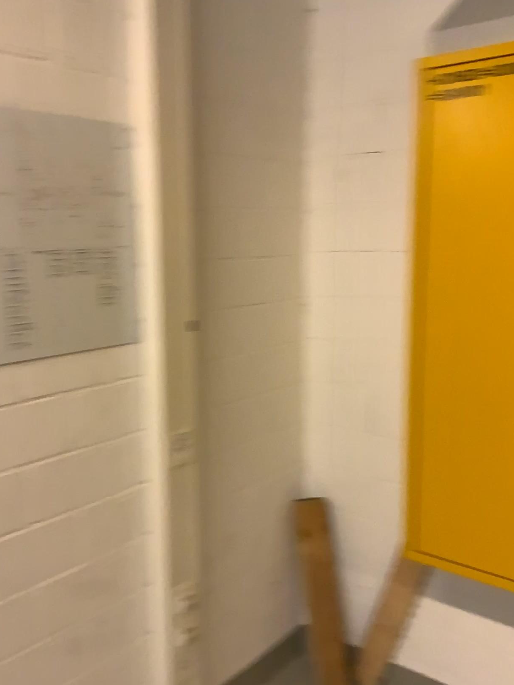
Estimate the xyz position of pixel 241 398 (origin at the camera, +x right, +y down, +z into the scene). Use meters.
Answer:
(-0.05, 0.19, 2.26)

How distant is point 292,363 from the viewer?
7.71ft

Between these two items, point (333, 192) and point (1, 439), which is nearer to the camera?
point (1, 439)

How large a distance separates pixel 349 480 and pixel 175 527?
0.62 m

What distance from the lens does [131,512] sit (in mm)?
1832

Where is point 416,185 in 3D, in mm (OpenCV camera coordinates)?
(390, -383, 1664)

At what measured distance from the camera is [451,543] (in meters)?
1.73

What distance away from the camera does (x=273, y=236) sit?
2.29m

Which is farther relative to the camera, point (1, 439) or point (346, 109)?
point (346, 109)

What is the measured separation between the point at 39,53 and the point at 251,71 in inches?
31.9

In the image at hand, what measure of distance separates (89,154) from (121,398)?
2.05 ft

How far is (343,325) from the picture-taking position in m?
2.21

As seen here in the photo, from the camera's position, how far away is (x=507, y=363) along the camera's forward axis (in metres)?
1.59

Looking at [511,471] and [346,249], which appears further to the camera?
[346,249]

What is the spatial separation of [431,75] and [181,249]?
80 cm

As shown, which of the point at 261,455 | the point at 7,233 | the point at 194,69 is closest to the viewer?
the point at 7,233

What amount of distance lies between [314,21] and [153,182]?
2.72 ft

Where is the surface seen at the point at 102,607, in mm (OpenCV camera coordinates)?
(-416, 713, 1809)

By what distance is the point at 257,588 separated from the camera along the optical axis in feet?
7.96

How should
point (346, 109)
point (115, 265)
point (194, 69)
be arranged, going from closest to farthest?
point (115, 265)
point (194, 69)
point (346, 109)

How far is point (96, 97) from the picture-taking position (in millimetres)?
1636

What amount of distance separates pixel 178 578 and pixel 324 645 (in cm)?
63

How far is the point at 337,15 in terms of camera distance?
207 centimetres
